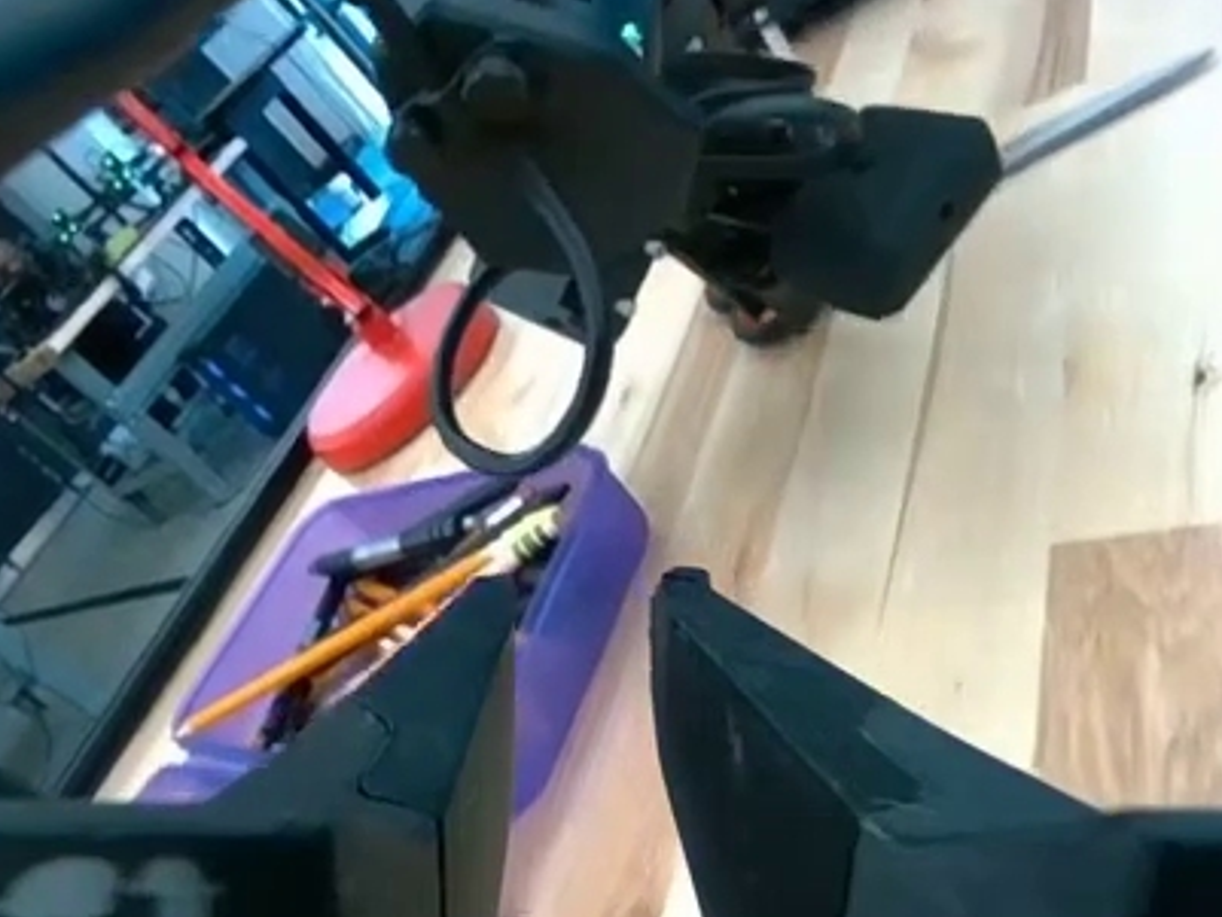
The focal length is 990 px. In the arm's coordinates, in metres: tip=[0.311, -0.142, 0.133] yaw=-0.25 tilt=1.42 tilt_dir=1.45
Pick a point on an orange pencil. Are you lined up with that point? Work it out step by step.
Orange pencil: at (528, 534)
Spot straight below the gripper: below the image
Error right in the image ≈ -0.089 m
Error up in the image ≈ 0.213 m
Image right, in the arm's axes = (cos(yaw), sin(yaw)) = (cos(-0.25), sin(-0.25)) = (0.969, -0.247)
Image up, in the arm's axes = (-sin(yaw), cos(yaw)) = (0.247, 0.969)
Move = error right × image right + error up × image up = -0.089 × (0.969, -0.247) + 0.213 × (0.247, 0.969) = (-0.034, 0.228) m
Goal = tip + move = (0.311, -0.142) + (-0.034, 0.228) = (0.277, 0.086) m
Distance to move = √((-0.034)² + 0.228²) = 0.231 m
Lined up (within 0.02 m)? 0.231 ≥ 0.02, so no
